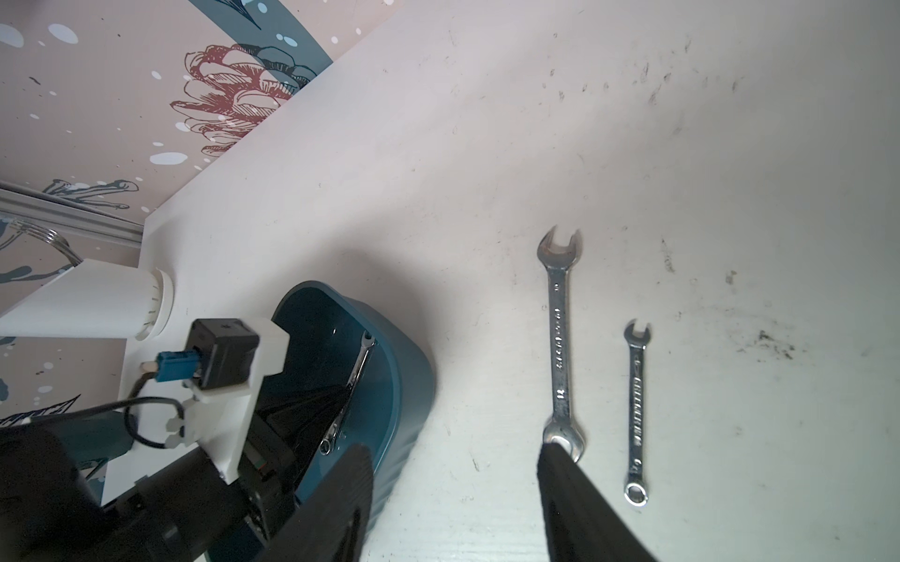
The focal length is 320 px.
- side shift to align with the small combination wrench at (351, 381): left 3.8 inches
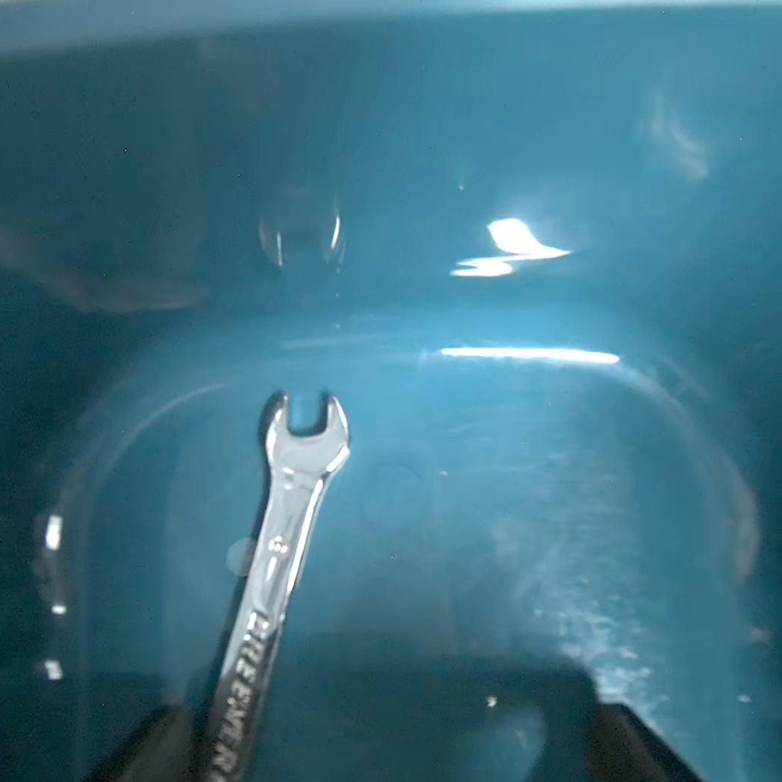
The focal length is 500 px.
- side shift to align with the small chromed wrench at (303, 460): left 0.7 inches
